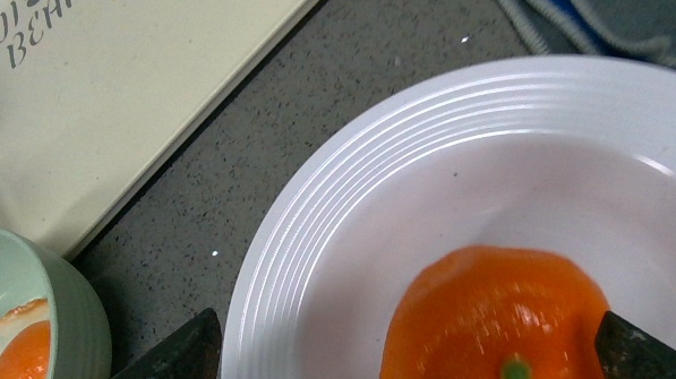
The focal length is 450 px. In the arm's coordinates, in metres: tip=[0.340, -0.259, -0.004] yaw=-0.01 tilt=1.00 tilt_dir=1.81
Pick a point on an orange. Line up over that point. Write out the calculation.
Orange: at (497, 367)
Spot straight below the gripper: (425, 343)
Offset right in the image ≈ 0.017 m
Offset up in the image ≈ -0.007 m
Image right, in the arm's axes = (cos(yaw), sin(yaw)) = (cos(-0.01), sin(-0.01)) = (1.000, -0.010)
Image up, in the arm's axes = (-sin(yaw), cos(yaw)) = (0.010, 1.000)
Move = offset right × image right + offset up × image up = 0.017 × (1.000, -0.010) + (-0.007) × (0.010, 1.000) = (0.017, -0.007) m
Target = tip + move = (0.340, -0.259) + (0.017, -0.007) = (0.357, -0.266) m
Length of the move = √(0.017² + (-0.007)²) = 0.018 m
Lined up already (within 0.02 m)? 0.018 < 0.02, so yes
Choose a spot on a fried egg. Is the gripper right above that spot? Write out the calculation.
Fried egg: at (23, 358)
Spot straight below the gripper: (425, 343)
Offset right in the image ≈ -0.218 m
Offset up in the image ≈ 0.014 m (measured parallel to the ground, though from here the point appears below the landing spot)
Image right, in the arm's axes = (cos(yaw), sin(yaw)) = (cos(-0.01), sin(-0.01)) = (1.000, -0.010)
Image up, in the arm's axes = (-sin(yaw), cos(yaw)) = (0.010, 1.000)
Move = offset right × image right + offset up × image up = -0.218 × (1.000, -0.010) + 0.014 × (0.010, 1.000) = (-0.218, 0.016) m
Target = tip + move = (0.340, -0.259) + (-0.218, 0.016) = (0.122, -0.243) m
Length of the move = √((-0.218)² + 0.016²) = 0.219 m
Lined up (within 0.02 m)? 0.219 ≥ 0.02, so no
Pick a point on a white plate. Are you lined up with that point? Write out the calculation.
White plate: at (284, 307)
Spot straight below the gripper: (425, 343)
Offset right in the image ≈ -0.067 m
Offset up in the image ≈ 0.027 m
Image right, in the arm's axes = (cos(yaw), sin(yaw)) = (cos(-0.01), sin(-0.01)) = (1.000, -0.010)
Image up, in the arm's axes = (-sin(yaw), cos(yaw)) = (0.010, 1.000)
Move = offset right × image right + offset up × image up = -0.067 × (1.000, -0.010) + 0.027 × (0.010, 1.000) = (-0.067, 0.028) m
Target = tip + move = (0.340, -0.259) + (-0.067, 0.028) = (0.273, -0.231) m
Length of the move = √((-0.067)² + 0.028²) = 0.073 m
Lined up (within 0.02 m)? 0.073 ≥ 0.02, so no
